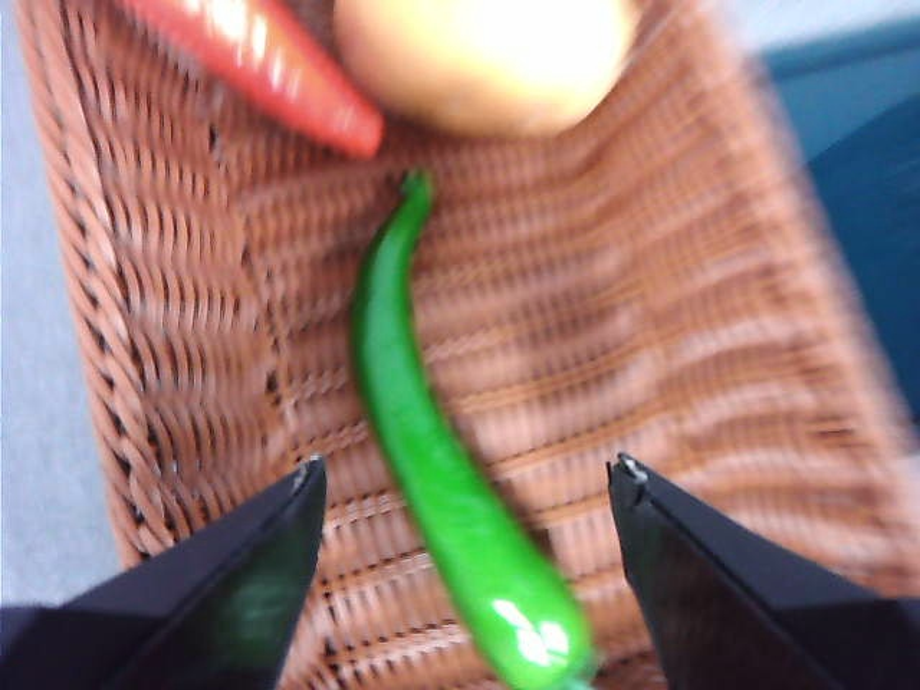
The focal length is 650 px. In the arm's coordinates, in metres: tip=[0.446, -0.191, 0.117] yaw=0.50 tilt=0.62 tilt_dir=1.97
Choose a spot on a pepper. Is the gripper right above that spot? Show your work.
Pepper: at (444, 475)
Spot straight below the gripper: (456, 491)
Error right in the image ~ -0.003 m
Error up in the image ~ 0.004 m
Image right, in the arm's axes = (cos(yaw), sin(yaw)) = (cos(0.50), sin(0.50)) = (0.878, 0.479)
Image up, in the arm's axes = (-sin(yaw), cos(yaw)) = (-0.479, 0.878)
Move = error right * image right + error up * image up = -0.003 * (0.878, 0.479) + 0.004 * (-0.479, 0.878) = (-0.005, 0.002) m
Target = tip + move = (0.446, -0.191) + (-0.005, 0.002) = (0.441, -0.189) m
Length of the move = sqrt((-0.005)**2 + 0.002**2) = 0.005 m
Lined up (within 0.02 m)? 0.005 < 0.02, so yes
